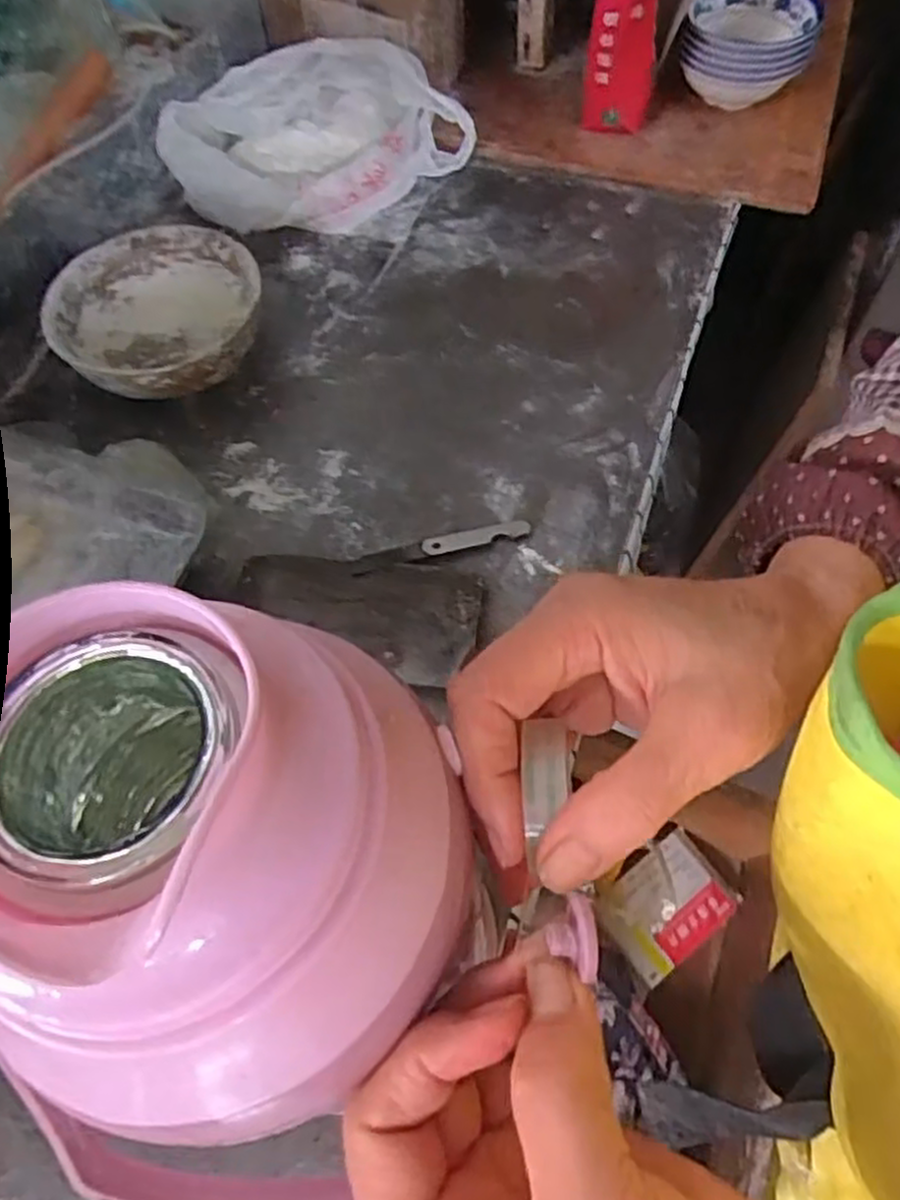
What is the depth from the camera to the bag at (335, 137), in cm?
83.0
